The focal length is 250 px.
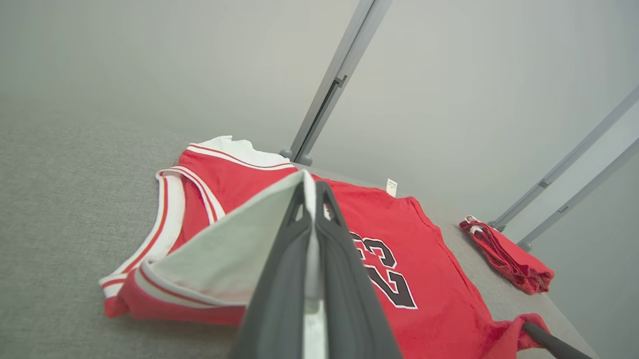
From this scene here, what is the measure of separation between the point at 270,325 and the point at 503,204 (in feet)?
4.609

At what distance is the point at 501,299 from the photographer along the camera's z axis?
1.234ft

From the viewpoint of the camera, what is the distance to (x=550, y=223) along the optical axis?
1.043 m

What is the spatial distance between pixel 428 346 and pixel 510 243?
35.6cm

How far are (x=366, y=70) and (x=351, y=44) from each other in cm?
8.1

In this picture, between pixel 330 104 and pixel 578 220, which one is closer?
pixel 330 104

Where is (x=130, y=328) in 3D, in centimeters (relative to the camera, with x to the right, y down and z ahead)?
(-12.7, 10.7, 15.5)

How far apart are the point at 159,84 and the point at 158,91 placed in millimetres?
20

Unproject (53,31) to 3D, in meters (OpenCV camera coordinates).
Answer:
(-0.568, -0.294, 0.478)

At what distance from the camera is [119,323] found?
6.06 inches

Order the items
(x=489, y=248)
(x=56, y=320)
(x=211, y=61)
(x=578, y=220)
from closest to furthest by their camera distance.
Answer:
(x=56, y=320), (x=489, y=248), (x=211, y=61), (x=578, y=220)

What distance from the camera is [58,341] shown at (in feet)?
0.437

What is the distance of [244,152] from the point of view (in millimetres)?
397

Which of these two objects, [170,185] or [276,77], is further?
[276,77]

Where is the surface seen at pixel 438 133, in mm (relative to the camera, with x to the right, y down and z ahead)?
(407, -123, 838)

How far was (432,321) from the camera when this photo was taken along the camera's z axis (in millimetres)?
272

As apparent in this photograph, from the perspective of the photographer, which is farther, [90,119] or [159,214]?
[90,119]

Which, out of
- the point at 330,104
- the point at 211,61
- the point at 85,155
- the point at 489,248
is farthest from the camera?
the point at 330,104

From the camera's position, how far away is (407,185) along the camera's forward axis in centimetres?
95.1

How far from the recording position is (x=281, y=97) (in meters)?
0.668

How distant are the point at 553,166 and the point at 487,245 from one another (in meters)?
0.925

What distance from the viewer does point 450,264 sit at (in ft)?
1.257

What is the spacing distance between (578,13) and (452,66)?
16.02 inches
